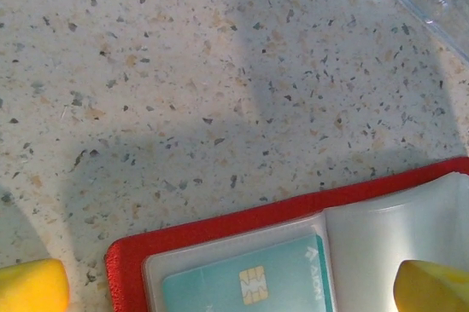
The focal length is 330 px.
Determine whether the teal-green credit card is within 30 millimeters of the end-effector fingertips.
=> yes
